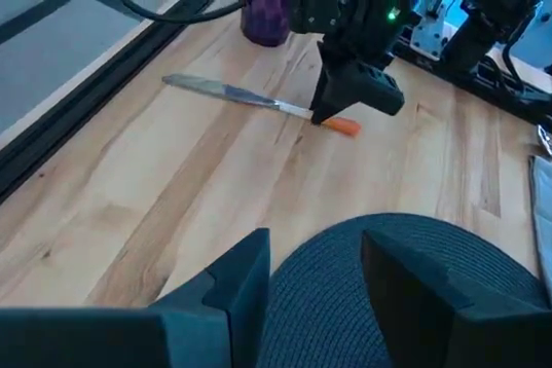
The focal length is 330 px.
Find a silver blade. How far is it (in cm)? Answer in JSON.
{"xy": [201, 85], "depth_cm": 35.5}
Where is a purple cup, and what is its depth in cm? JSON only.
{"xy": [263, 21], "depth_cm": 39.0}
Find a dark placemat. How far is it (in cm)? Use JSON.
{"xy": [321, 335], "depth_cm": 26.2}
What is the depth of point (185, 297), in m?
0.061
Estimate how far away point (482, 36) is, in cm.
43.5
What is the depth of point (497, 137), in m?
0.453
